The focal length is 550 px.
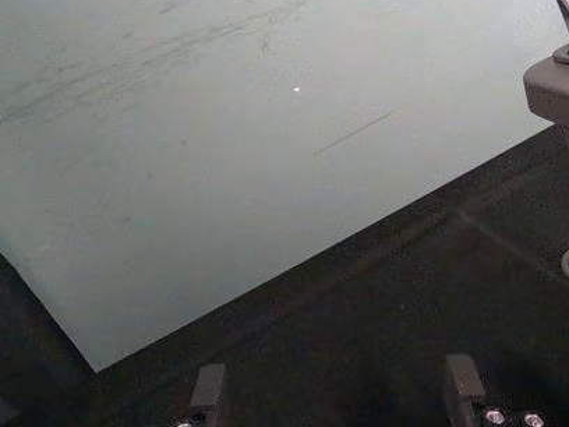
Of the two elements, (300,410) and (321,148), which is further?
(321,148)

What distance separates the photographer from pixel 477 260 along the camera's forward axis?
0.38m

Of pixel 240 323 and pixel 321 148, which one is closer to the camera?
pixel 240 323

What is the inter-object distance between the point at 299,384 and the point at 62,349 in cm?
42.3

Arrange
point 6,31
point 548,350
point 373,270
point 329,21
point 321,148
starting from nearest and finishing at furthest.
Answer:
point 548,350
point 373,270
point 6,31
point 329,21
point 321,148

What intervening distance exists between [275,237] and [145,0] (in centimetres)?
34.1

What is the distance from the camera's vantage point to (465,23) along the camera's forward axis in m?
0.72

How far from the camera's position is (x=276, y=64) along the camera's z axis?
669mm

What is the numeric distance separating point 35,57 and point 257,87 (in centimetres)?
24.9

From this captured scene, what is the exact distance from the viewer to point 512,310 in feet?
1.13

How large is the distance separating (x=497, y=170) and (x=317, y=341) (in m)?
0.21

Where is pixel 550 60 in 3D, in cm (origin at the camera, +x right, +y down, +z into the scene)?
(10.7, -6.1, 21.1)

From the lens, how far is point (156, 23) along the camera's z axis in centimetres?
61.4

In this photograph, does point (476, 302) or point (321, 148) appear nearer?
point (476, 302)

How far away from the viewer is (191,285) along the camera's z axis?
0.74m

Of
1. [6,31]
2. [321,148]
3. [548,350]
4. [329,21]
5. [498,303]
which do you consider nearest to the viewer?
[548,350]

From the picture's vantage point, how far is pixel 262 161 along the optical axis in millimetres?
709

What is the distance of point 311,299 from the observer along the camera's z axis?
1.331 feet

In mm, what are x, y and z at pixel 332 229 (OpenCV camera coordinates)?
(68, 21, 774)

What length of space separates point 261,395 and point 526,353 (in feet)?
0.53

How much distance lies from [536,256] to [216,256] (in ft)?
1.48

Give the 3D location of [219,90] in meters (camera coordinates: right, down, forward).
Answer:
(-0.078, -0.150, 0.661)

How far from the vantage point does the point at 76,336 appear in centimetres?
72.1
